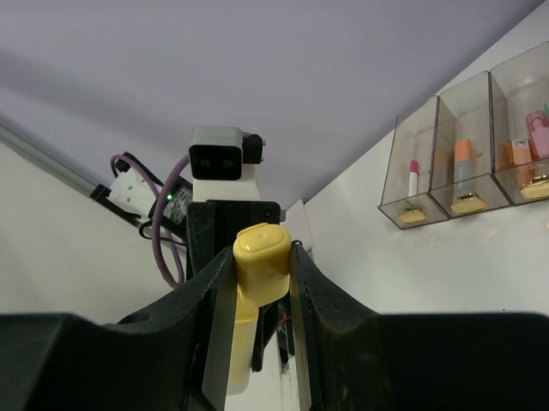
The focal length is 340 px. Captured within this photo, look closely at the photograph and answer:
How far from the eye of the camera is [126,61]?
63.3 cm

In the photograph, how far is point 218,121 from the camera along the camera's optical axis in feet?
2.329

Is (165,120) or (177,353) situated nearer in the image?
(177,353)

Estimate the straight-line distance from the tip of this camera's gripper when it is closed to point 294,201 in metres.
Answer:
0.689

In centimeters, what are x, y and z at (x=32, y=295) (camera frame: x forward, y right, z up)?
(89.6, -65.3, -23.6)

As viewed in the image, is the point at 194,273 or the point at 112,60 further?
the point at 112,60

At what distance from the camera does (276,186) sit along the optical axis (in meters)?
0.808

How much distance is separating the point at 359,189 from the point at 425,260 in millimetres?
244

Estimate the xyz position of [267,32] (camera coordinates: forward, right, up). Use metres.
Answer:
(0.620, -0.017, 0.324)

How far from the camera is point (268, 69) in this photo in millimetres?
658

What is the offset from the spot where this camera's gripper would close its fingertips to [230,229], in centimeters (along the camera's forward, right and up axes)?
(12.6, -3.2, 0.1)

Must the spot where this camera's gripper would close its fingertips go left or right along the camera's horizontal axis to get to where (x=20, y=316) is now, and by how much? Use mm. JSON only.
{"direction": "left", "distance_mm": 21}

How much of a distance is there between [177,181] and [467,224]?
37.1 centimetres

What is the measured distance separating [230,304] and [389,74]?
26.78 inches

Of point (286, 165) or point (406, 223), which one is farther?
point (286, 165)

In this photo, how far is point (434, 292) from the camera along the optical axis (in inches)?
16.80

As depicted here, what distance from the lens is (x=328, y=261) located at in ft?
2.037

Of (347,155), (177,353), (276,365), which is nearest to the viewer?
(177,353)

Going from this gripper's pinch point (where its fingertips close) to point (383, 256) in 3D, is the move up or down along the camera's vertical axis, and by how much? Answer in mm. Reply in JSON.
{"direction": "down", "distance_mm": 56}

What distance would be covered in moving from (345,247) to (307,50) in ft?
1.236

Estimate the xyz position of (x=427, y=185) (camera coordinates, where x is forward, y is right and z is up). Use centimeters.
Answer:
(54.2, 24.3, 3.6)

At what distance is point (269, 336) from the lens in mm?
253

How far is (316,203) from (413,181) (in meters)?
0.256

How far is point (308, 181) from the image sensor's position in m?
0.804

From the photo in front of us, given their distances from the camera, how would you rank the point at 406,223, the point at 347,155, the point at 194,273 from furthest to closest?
the point at 347,155 → the point at 406,223 → the point at 194,273

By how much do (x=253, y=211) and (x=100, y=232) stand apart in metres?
0.704

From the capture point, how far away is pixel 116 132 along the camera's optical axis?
711 mm
